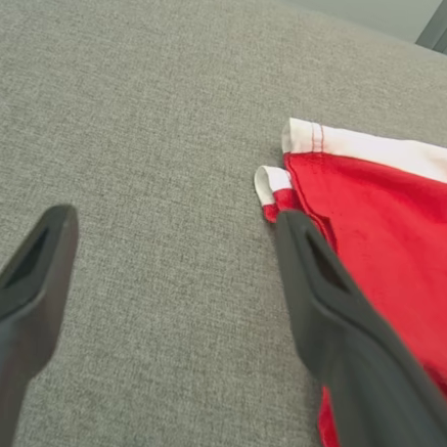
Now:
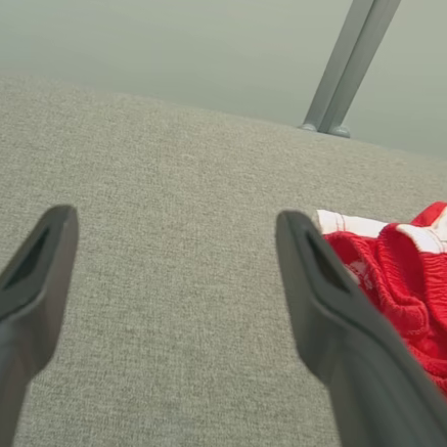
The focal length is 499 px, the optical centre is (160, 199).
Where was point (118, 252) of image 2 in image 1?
[242, 152]
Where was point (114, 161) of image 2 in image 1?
[234, 54]
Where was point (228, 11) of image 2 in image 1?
out of view
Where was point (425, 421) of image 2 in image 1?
on the gripper
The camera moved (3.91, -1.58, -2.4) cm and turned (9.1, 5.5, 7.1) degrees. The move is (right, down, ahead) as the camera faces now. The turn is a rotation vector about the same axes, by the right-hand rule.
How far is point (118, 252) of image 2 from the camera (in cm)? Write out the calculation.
In image 1: (242, 152)
Lens distortion: small
Corrected for the turn = (242, 152) rotated by (-9.1, -5.5, -7.1) degrees = (192, 225)
Disparity in x = 192 - 118 = 74 px
Pixels from centre = 192 - 160 = 32 px
Depth = (focal length * move right - pixels from centre * move ahead) / disparity = (499 * 3.91 - 32 * (-2.4)) / 74 = (1951.09 - (-76.8)) / 74 = 2027.89 / 74 = 27.4 cm
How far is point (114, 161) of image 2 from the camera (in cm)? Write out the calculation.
In image 1: (234, 54)
Lens distortion: small
Corrected for the turn = (234, 54) rotated by (-9.1, -5.5, -7.1) degrees = (171, 133)
Disparity in x = 171 - 114 = 57 px
Pixels from centre = 171 - 160 = 11 px
Depth = (focal length * move right - pixels from centre * move ahead) / disparity = (499 * 3.91 - 11 * (-2.4)) / 57 = (1951.09 - (-26.4)) / 57 = 1977.49 / 57 = 34.7 cm
